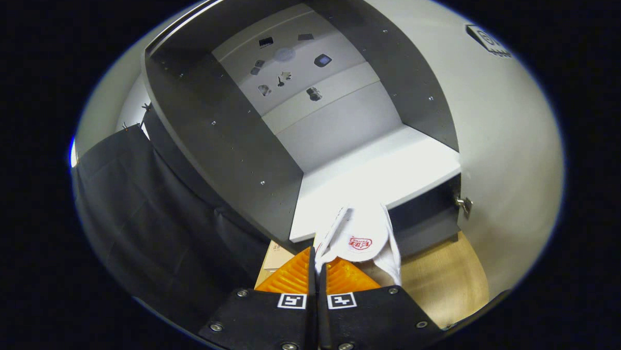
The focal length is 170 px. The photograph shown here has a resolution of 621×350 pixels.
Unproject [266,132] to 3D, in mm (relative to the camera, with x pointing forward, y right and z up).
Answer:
(431, -117, 130)

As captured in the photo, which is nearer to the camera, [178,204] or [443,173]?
[443,173]

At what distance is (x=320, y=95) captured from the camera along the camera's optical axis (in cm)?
41.2

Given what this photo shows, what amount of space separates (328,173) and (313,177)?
48 millimetres

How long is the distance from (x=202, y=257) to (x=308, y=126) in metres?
0.951

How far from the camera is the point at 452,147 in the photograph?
21.4cm

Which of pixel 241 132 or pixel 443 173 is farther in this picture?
pixel 241 132

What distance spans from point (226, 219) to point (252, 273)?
424 mm

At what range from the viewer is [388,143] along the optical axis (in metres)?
0.379

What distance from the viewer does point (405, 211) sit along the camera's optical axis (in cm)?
38.6

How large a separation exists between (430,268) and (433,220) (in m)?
0.155

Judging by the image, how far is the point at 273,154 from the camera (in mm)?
405

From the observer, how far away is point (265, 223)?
0.250 meters

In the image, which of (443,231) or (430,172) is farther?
(443,231)

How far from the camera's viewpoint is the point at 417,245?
0.938 feet

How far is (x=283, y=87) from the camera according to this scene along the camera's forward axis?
0.408 meters

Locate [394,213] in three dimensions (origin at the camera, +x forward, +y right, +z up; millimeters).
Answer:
(404, 224, -119)

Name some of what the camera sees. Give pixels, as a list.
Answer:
- red logo (362, 242)
